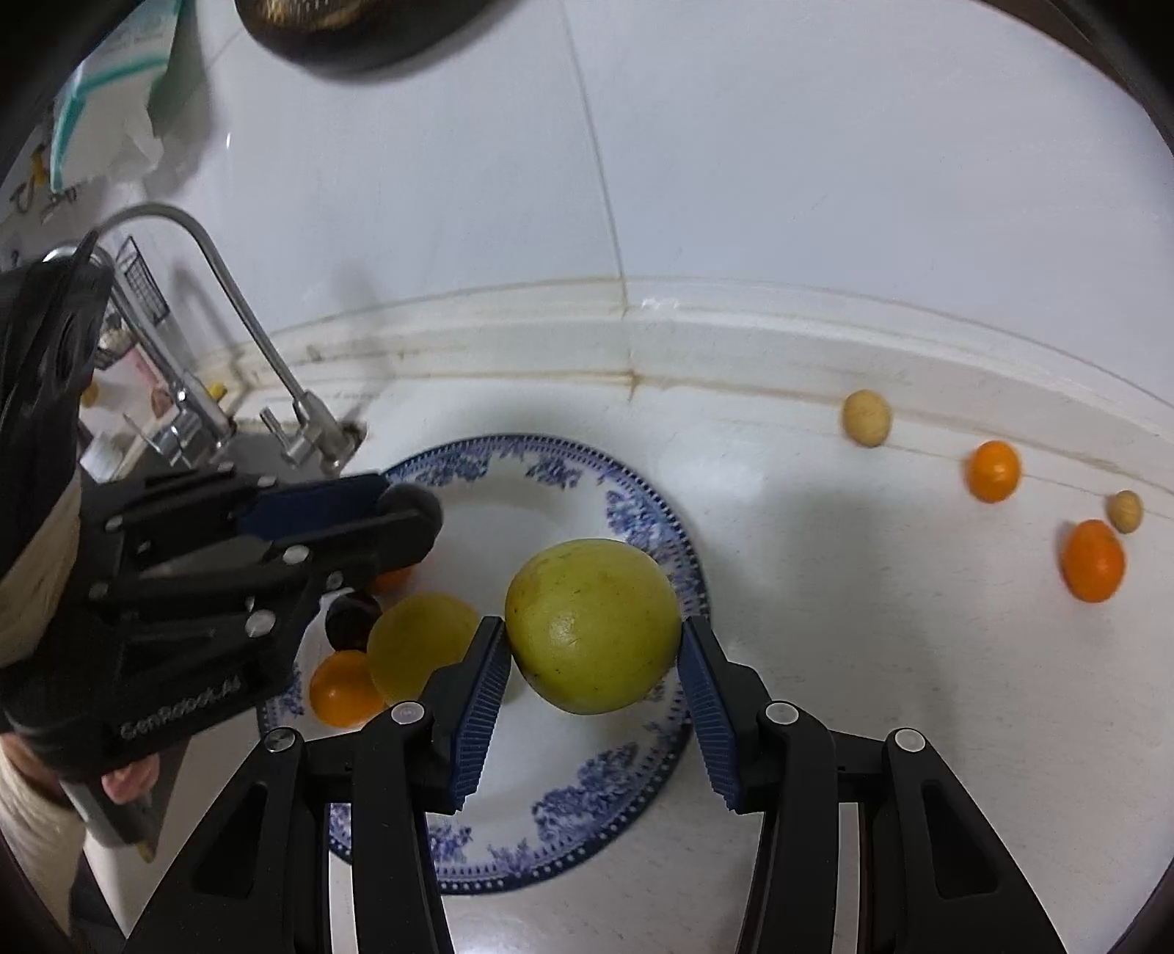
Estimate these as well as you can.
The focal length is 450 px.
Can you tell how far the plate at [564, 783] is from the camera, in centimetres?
~13.1 cm
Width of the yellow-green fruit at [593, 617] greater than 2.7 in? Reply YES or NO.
NO
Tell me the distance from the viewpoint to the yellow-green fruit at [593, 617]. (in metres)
~0.101 m
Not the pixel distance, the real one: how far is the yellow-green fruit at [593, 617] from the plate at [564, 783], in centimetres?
~7.5 cm
